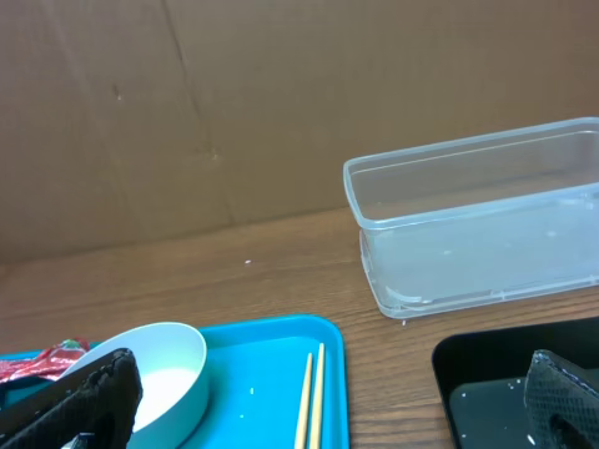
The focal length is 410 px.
What's the distance between the gripper's fingertips and the wooden stick seen at (307, 372)?
Answer: Estimated at 252 mm.
Could you tell me how far to the left or right the teal tray seen at (261, 348) is from the fingers?
Answer: 65 mm to the left to line up with the teal tray seen at (261, 348).
How far in front of the tool tip does the teal tray seen at (261, 348) sit along the gripper's axis, ignoring sideways offset?
Answer: Looks like 219 mm.
